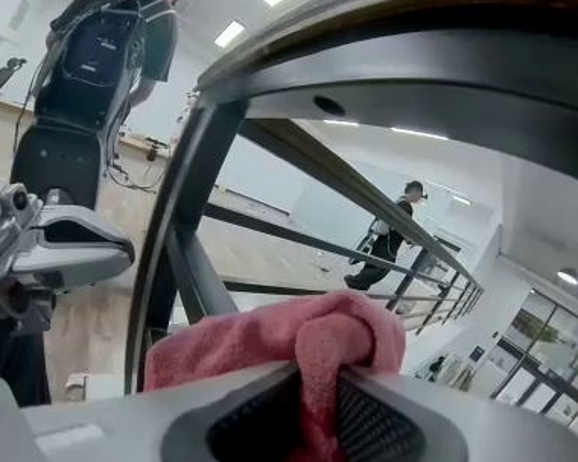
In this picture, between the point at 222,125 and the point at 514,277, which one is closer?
the point at 222,125

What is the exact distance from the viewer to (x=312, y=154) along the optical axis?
507mm

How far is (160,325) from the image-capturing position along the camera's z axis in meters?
0.33

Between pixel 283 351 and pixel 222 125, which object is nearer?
pixel 283 351

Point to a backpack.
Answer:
(99, 60)

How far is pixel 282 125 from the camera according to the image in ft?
1.45

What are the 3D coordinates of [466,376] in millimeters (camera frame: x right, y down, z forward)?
(4563, 3800, 4231)

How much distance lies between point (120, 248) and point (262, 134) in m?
0.34

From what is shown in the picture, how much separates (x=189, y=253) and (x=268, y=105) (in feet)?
0.55

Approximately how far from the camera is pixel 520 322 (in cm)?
380.2

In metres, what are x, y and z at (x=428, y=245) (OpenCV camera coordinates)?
(0.747, 0.070, 1.093)

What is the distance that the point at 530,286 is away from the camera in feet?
12.43

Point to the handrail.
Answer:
[555, 12]

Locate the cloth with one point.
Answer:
[308,385]

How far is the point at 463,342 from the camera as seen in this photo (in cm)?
464.7

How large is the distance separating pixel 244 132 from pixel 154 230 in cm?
24.9

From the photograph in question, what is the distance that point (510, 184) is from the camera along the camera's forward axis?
5.890ft

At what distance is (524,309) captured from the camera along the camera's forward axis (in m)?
3.83

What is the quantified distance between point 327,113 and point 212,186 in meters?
0.19

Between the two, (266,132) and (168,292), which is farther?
(266,132)
